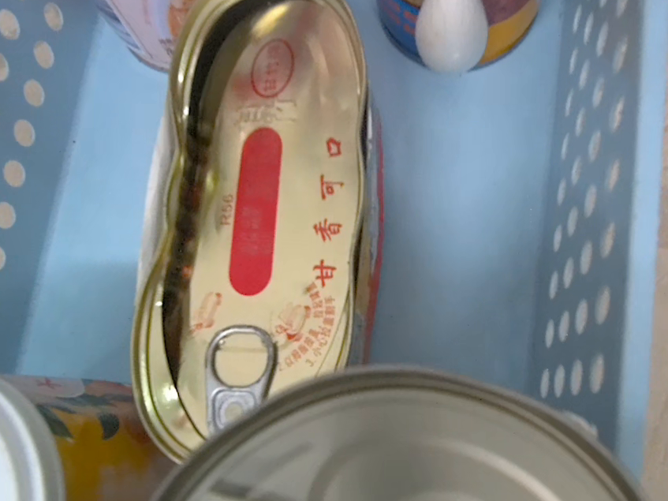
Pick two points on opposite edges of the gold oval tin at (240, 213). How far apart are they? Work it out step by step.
Physical span ≈ 6.9 cm
Edges: (160, 202), (379, 233)
Span in pixels = √((379 − 160)² + (233 − 202)²) = 221 px
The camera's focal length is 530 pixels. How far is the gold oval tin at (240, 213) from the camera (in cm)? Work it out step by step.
Distance = focal length × physical span ÷ span in pixels = 530 × 6.9 ÷ 221 = 16.5 cm
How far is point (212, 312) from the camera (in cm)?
16.1
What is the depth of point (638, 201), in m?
0.112
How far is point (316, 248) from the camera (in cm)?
16.2
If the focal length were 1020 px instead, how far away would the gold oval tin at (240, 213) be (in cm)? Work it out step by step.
Distance = focal length × physical span ÷ span in pixels = 1020 × 6.9 ÷ 221 = 31.8 cm
